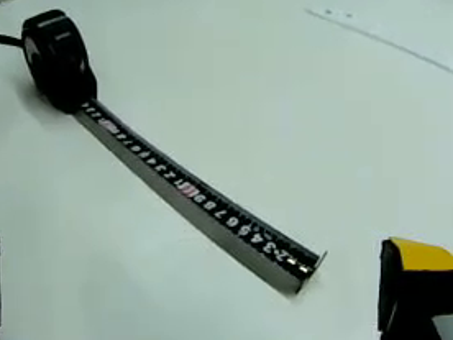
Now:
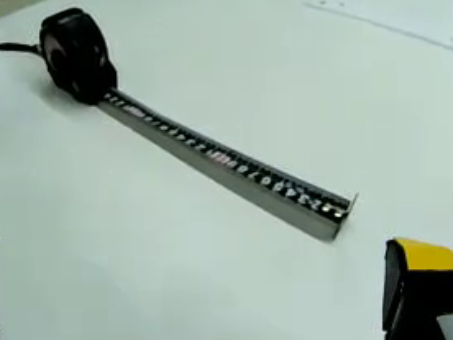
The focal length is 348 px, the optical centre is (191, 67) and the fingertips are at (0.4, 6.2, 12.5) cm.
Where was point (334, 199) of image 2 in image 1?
[303, 252]
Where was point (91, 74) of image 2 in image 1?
[68, 82]
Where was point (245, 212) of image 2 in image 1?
[207, 253]
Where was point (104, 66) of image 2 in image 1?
[84, 73]
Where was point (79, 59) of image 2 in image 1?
[56, 66]
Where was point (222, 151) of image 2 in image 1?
[191, 182]
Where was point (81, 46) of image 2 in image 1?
[57, 53]
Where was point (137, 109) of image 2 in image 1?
[112, 123]
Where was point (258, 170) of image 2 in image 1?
[226, 208]
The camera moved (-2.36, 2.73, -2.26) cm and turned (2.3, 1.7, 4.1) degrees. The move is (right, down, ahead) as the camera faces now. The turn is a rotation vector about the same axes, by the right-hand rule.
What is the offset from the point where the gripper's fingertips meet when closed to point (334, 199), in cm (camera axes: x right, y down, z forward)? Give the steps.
Match in image 1: (303, 252)
Lens distortion: too large to triangulate
Depth by eye ≈ 20.2 cm
Right of the camera ≈ 9.4 cm
Down from the camera ≈ 8.6 cm
Offset = (right, down, depth) − fingertips = (9.4, 8.6, 20.2) − (0.4, 6.2, 12.5) = (9.0, 2.4, 7.7) cm
Between the fingers? no
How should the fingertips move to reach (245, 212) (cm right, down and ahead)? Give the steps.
Match in image 1: (207, 253)
Lens distortion: too large to triangulate
Depth by eye ≈ 21.6 cm
Right of the camera ≈ 3.6 cm
Down from the camera ≈ 9.6 cm
Offset = (right, down, depth) − fingertips = (3.6, 9.6, 21.6) − (0.4, 6.2, 12.5) = (3.2, 3.4, 9.1) cm
Between the fingers? no
